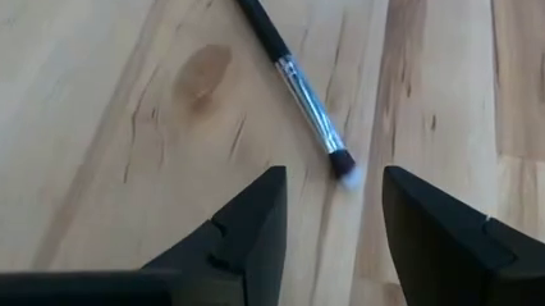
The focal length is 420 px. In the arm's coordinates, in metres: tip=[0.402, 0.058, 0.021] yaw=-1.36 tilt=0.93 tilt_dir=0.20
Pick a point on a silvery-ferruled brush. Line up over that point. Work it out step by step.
Silvery-ferruled brush: at (343, 165)
Spot straight below the gripper: (333, 215)
Offset right in the image: about 0.003 m
Offset up in the image: about 0.016 m
Image right, in the arm's axes = (cos(yaw), sin(yaw)) = (cos(-1.36), sin(-1.36)) = (0.209, -0.978)
Image up, in the arm's axes = (-sin(yaw), cos(yaw)) = (0.978, 0.209)
Move = offset right * image right + offset up * image up = 0.003 * (0.209, -0.978) + 0.016 * (0.978, 0.209) = (0.016, 0.000) m
New position = tip + move = (0.402, 0.058) + (0.016, 0.000) = (0.418, 0.058) m
Distance to move = sqrt(0.016^2 + 0.000^2) = 0.016 m
Lined up before moving (within 0.02 m)? 0.016 < 0.02, so yes
